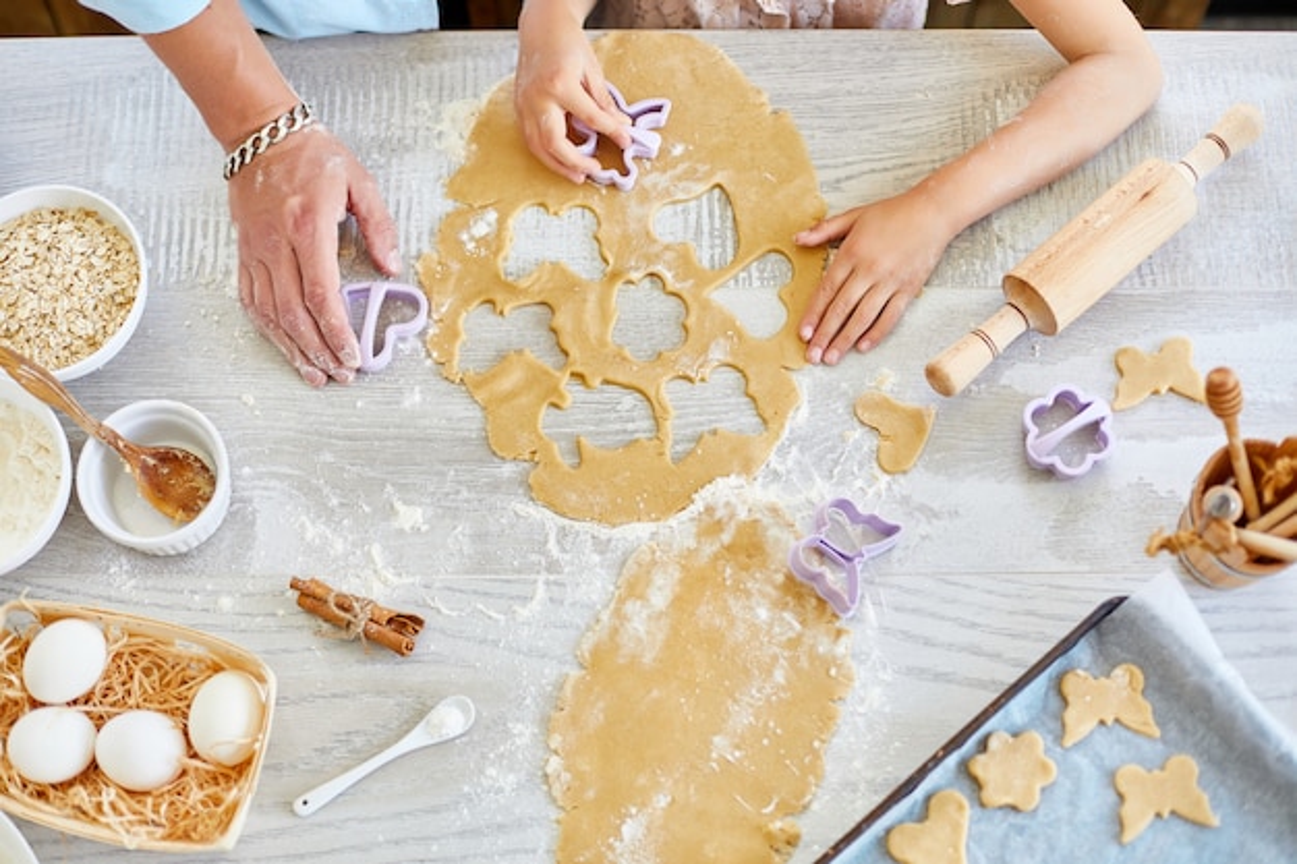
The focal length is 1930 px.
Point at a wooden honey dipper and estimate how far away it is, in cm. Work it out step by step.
Location: (1229, 415)
Edge pixels: (1219, 367), (1254, 519)
Apparent size = sqrt((1254 - 1219)^2 + (519 - 367)^2) = 156 px
Real size ≈ 8.5 cm
Depth = focal length * real size / apparent size = 1930 * 8.5 / 156 = 105.2 cm
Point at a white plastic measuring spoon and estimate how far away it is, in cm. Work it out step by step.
Location: (415, 738)
Edge pixels: (293, 811), (471, 705)
Apparent size = sqrt((471 - 293)^2 + (811 - 705)^2) = 207 px
Real size ≈ 12.8 cm
Depth = focal length * real size / apparent size = 1930 * 12.8 / 207 = 119.3 cm
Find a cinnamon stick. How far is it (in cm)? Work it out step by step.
Location: (359, 616)
Edge pixels: (289, 583), (415, 639)
Apparent size = sqrt((415 - 289)^2 + (639 - 583)^2) = 138 px
Real size ≈ 8.7 cm
Depth = focal length * real size / apparent size = 1930 * 8.7 / 138 = 121.7 cm
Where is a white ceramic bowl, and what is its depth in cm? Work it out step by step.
Location: (123, 492)
Edge pixels: (119, 541), (189, 407)
Apparent size = sqrt((189 - 119)^2 + (541 - 407)^2) = 151 px
Real size ≈ 9.9 cm
Depth = focal length * real size / apparent size = 1930 * 9.9 / 151 = 126.5 cm
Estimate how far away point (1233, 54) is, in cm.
139.2
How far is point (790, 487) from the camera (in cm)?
126.1
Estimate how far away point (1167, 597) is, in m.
1.170
